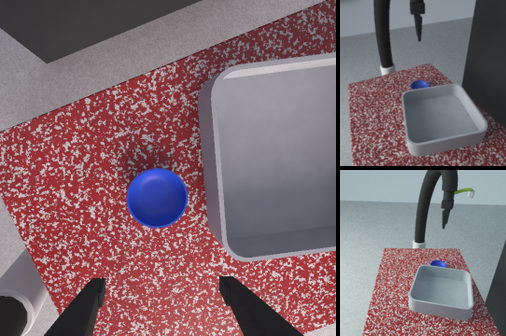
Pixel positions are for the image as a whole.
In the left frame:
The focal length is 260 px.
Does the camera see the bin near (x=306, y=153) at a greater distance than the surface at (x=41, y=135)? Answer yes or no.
Yes
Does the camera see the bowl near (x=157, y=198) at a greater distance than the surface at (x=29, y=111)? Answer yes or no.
No
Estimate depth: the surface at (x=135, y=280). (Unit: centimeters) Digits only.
42.8
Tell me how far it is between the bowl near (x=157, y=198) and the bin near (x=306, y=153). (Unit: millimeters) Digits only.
239
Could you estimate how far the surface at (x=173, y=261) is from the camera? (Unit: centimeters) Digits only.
43.2
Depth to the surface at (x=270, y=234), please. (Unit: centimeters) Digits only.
44.0
